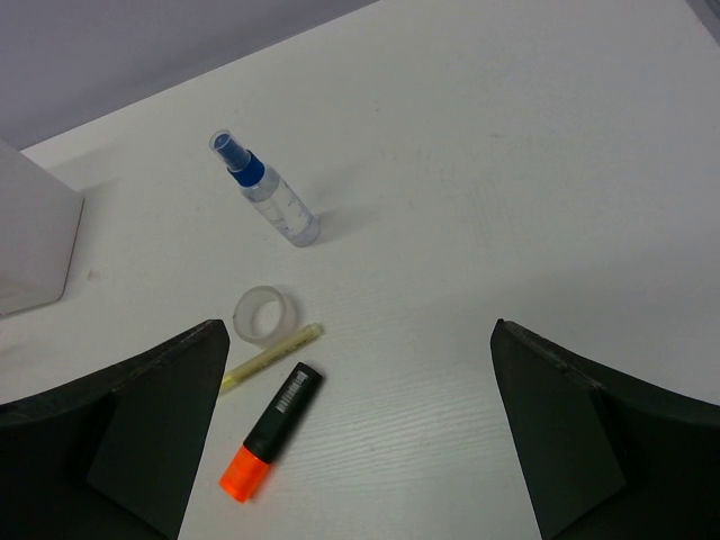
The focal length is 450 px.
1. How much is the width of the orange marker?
2.6cm
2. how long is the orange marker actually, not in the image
10.3cm
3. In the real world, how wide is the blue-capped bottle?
2.9cm
